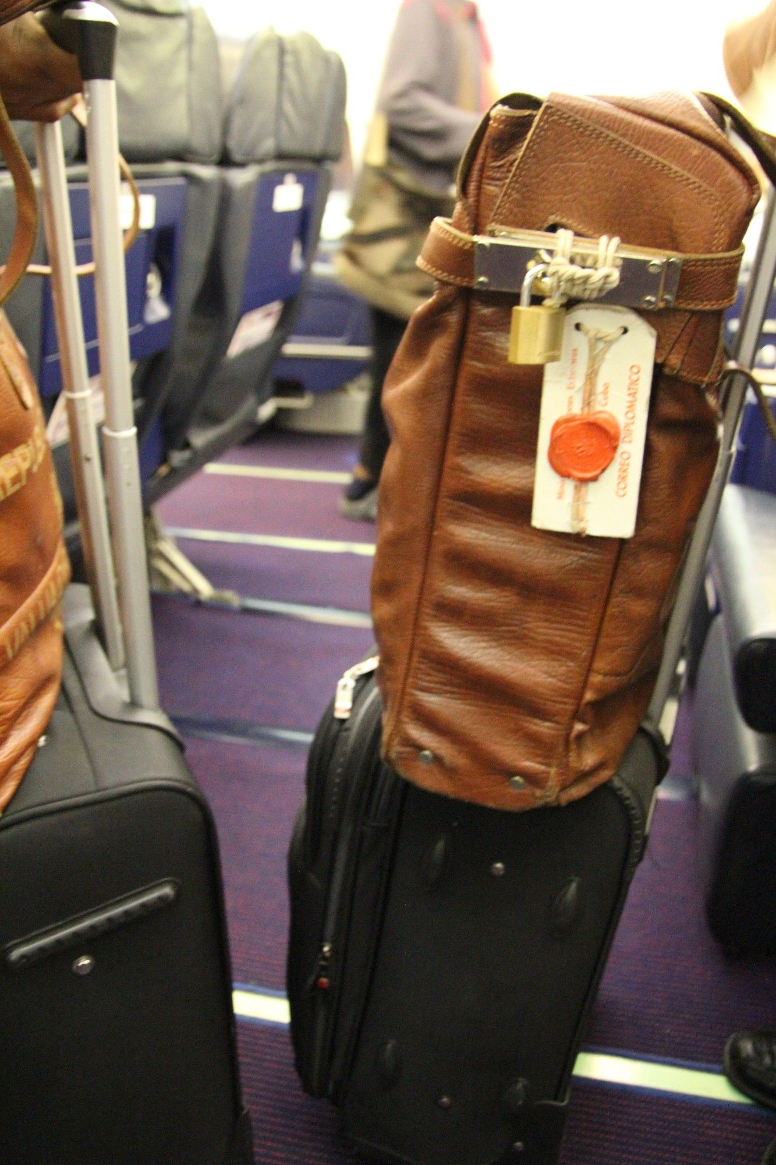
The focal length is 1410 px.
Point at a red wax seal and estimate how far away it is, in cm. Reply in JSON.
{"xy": [584, 445], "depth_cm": 82.6}
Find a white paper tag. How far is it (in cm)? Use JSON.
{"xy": [594, 423], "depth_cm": 82.2}
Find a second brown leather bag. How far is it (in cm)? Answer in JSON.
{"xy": [466, 461], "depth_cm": 86.1}
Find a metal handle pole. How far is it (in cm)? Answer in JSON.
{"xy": [117, 391], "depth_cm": 95.2}
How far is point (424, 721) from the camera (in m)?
0.904
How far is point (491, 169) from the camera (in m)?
0.808
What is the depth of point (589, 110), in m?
0.784
